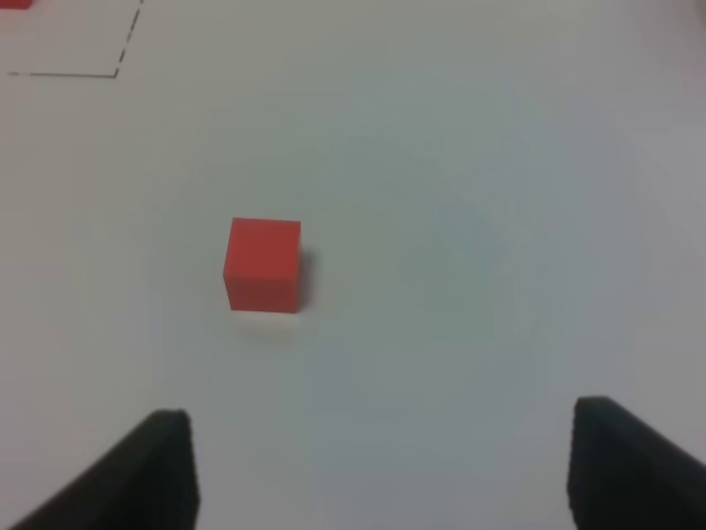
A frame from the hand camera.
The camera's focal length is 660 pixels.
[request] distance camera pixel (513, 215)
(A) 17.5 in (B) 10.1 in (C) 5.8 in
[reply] A
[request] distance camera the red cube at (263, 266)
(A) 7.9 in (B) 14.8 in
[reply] B
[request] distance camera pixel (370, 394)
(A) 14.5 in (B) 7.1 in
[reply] A
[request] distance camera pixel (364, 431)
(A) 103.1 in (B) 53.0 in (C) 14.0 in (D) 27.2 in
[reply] C
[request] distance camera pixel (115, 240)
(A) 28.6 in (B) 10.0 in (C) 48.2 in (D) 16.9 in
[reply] D
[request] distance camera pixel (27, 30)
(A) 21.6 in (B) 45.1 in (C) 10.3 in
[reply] A
